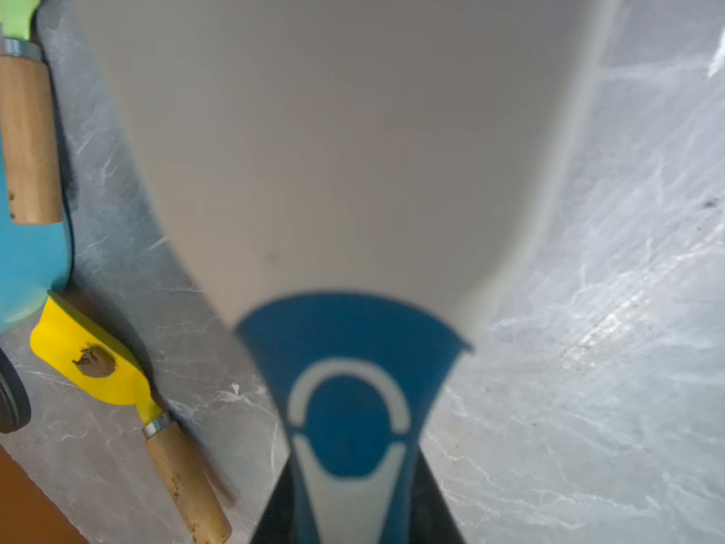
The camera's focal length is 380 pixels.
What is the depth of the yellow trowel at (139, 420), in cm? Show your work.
Actual size ~ 18.2 cm
Endpoints: (44, 306), (231, 531)
Apparent size = sqrt((231 - 44)**2 + (531 - 306)**2) = 293 px
Depth = focal length * actual size / apparent size = 380 * 18.2 / 293 = 23.6 cm
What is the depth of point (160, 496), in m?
0.310
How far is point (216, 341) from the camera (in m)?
0.212
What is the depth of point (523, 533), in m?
0.169
